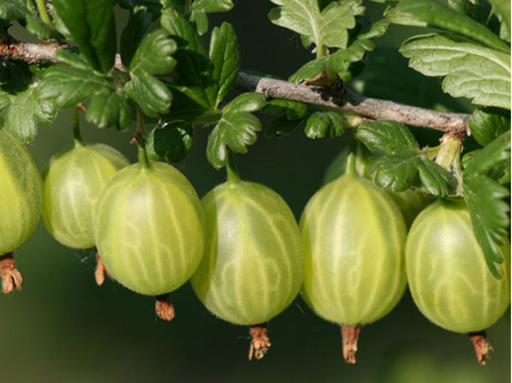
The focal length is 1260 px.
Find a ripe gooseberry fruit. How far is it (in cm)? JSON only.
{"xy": [352, 255], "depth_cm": 17.8}
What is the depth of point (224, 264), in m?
0.18
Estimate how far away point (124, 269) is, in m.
0.17
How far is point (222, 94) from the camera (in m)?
0.17
